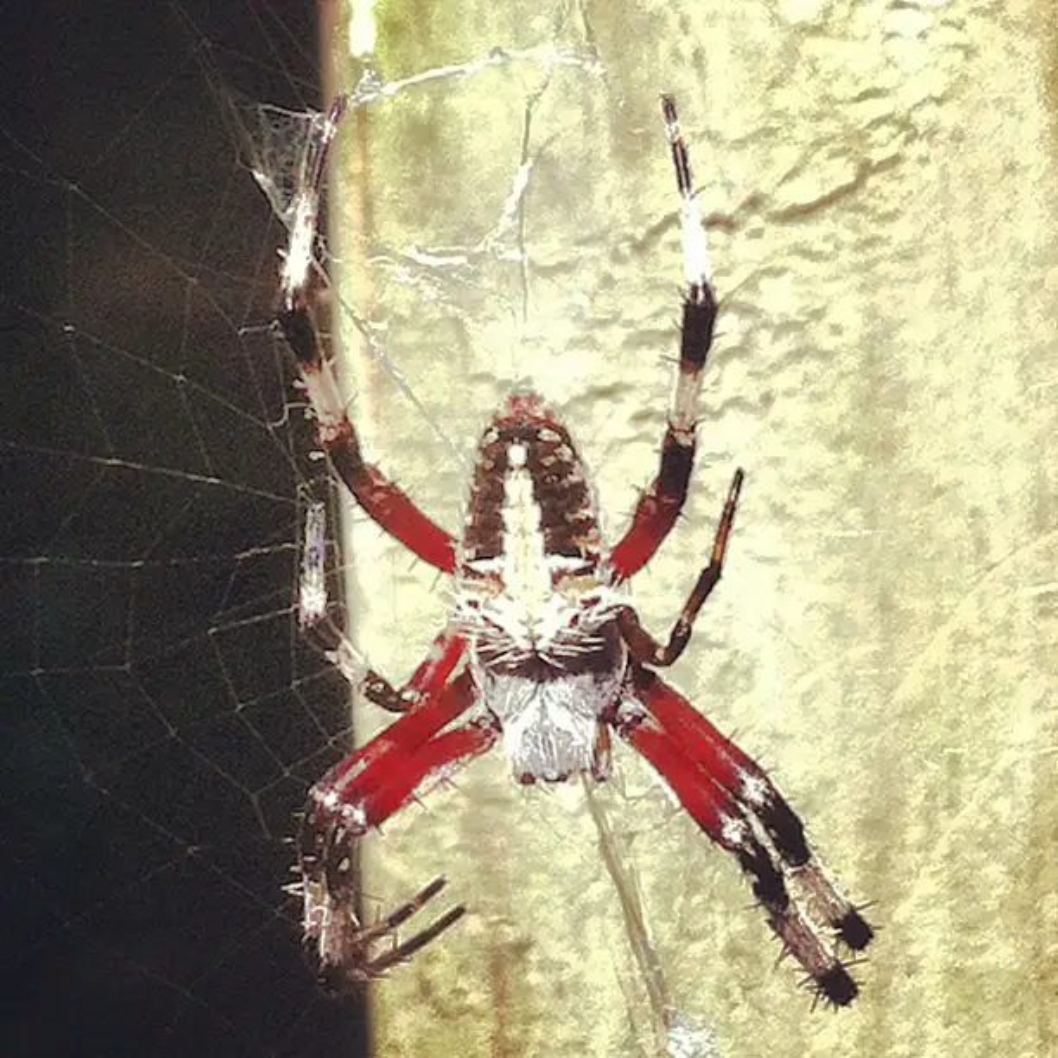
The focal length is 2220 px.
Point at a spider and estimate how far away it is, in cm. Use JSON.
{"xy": [540, 643], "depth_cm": 9.5}
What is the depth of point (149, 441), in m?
0.099
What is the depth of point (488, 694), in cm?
9.7
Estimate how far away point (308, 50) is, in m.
0.098
